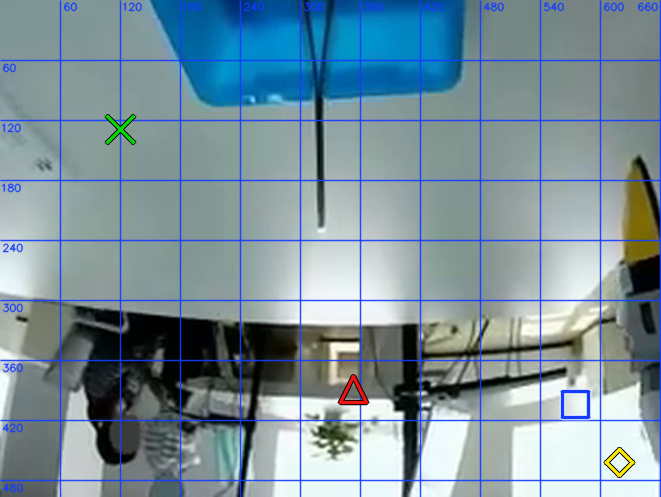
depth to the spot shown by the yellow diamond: 3.52m
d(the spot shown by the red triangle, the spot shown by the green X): 2.04m
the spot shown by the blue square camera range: 3.89m
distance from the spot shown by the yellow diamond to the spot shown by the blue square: 0.80m
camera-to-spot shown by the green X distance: 0.32m
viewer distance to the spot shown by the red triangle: 2.19m
